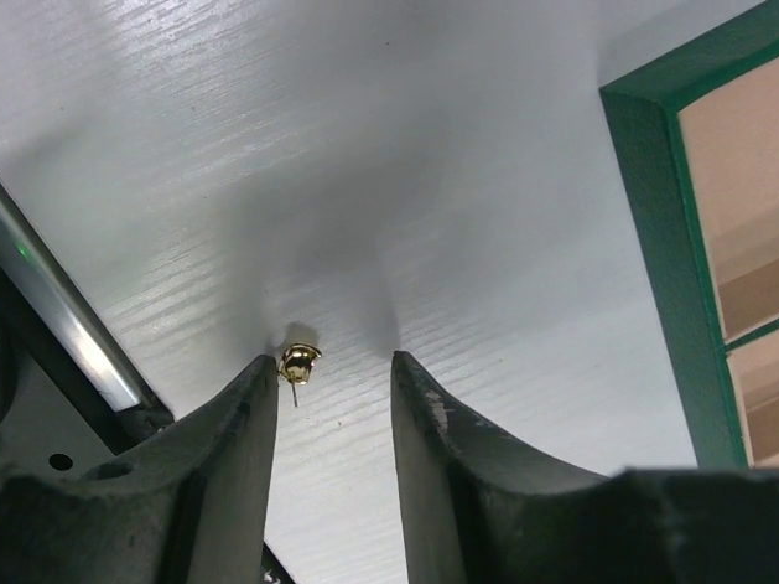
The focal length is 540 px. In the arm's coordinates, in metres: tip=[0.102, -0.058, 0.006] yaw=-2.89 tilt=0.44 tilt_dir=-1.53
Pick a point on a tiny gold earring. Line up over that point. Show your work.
Tiny gold earring: pixel (301, 353)
Going straight down, the gripper lands at: (330, 361)
Gap right in the image ≈ -0.008 m
Gap up in the image ≈ 0.004 m
Image right, in the arm's axes = (cos(yaw), sin(yaw)) = (cos(-2.89), sin(-2.89)) = (-0.969, -0.249)
Image up, in the arm's axes = (-sin(yaw), cos(yaw)) = (0.249, -0.969)
Move = gap right · image right + gap up · image up = -0.008 · (-0.969, -0.249) + 0.004 · (0.249, -0.969) = (0.009, -0.002) m
Goal = tip + move = (0.102, -0.058) + (0.009, -0.002) = (0.111, -0.060) m
Distance to move = √(0.009² + (-0.002)²) = 0.009 m
Lined up to begin with (within 0.02 m)? 0.009 < 0.02, so yes
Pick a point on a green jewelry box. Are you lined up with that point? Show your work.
Green jewelry box: pixel (732, 114)
Going straight down, the gripper lands at: (330, 361)
Gap right in the image ≈ 0.094 m
Gap up in the image ≈ 0.066 m
Image right, in the arm's axes = (cos(yaw), sin(yaw)) = (cos(-2.89), sin(-2.89)) = (-0.969, -0.249)
Image up, in the arm's axes = (-sin(yaw), cos(yaw)) = (0.249, -0.969)
Move = gap right · image right + gap up · image up = 0.094 · (-0.969, -0.249) + 0.066 · (0.249, -0.969) = (-0.075, -0.087) m
Goal = tip + move = (0.102, -0.058) + (-0.075, -0.087) = (0.027, -0.145) m
Distance to move = √((-0.075)² + (-0.087)²) = 0.115 m
Lined up (within 0.02 m)? 0.115 ≥ 0.02, so no
